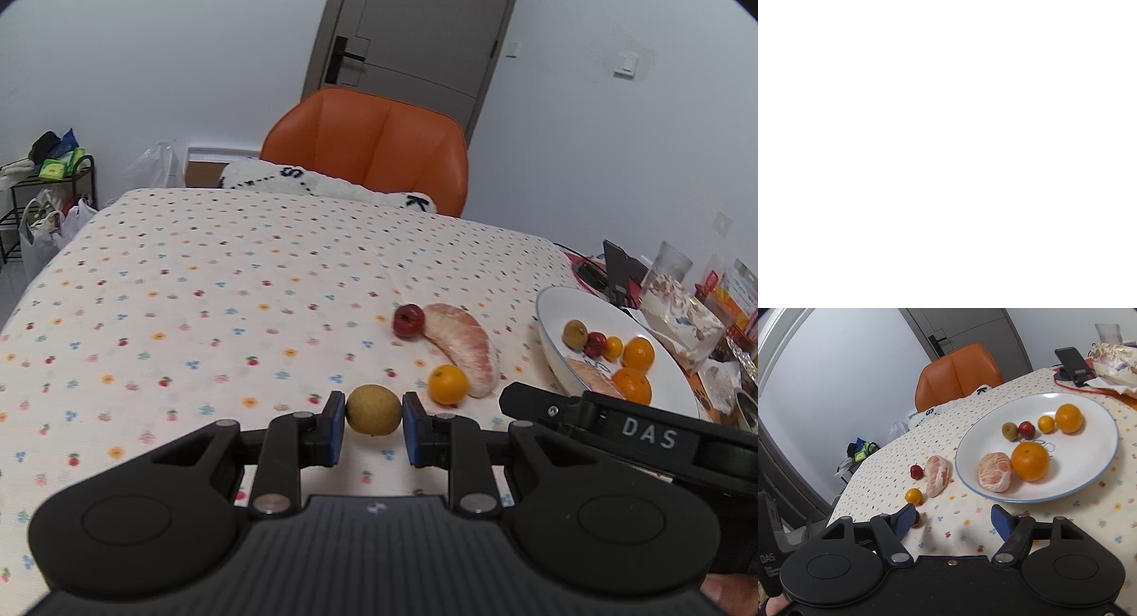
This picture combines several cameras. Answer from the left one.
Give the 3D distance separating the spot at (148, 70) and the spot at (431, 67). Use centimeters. Straight line: 131.9 cm.
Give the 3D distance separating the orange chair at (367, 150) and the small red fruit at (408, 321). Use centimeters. Straight line: 64.9 cm.
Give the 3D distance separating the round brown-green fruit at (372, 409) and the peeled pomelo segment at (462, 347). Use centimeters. Straight line: 12.3 cm.
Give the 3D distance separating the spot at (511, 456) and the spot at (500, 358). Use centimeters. Straight line: 19.1 cm.
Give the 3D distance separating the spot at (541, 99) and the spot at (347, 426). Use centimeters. Straight line: 153.5 cm.
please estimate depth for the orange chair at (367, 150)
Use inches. Its depth is about 30.3 in.
